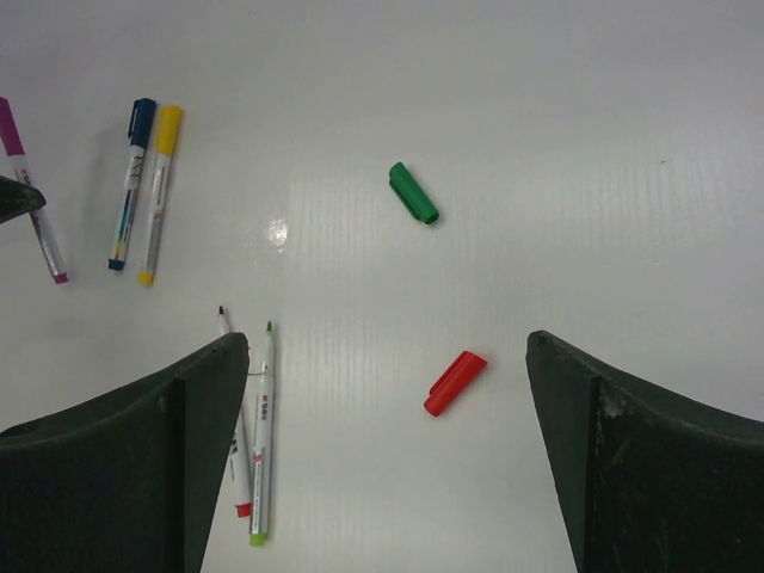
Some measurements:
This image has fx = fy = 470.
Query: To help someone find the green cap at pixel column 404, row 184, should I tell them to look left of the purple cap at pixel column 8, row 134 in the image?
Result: No
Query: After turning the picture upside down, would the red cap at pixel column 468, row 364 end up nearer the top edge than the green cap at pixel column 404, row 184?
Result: Yes
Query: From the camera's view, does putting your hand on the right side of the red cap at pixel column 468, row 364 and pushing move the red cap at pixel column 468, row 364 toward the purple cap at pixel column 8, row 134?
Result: Yes
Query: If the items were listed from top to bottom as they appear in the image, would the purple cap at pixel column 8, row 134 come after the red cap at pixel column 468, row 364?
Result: No
